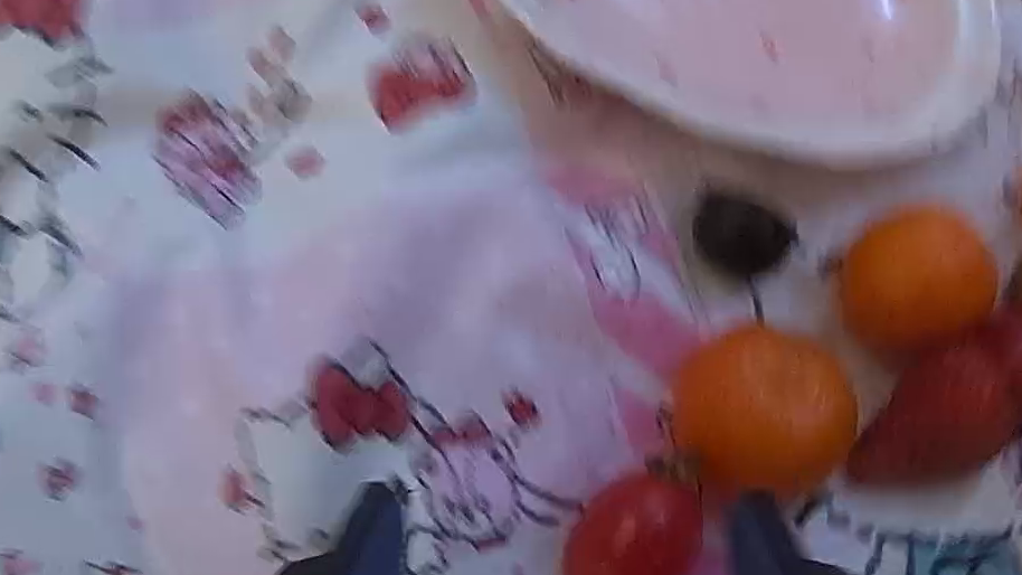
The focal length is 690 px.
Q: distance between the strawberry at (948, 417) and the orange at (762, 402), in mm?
49
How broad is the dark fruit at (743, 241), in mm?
25
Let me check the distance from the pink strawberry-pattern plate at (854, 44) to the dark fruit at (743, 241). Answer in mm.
104
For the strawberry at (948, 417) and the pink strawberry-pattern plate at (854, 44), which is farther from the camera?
pink strawberry-pattern plate
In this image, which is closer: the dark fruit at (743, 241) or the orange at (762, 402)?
orange
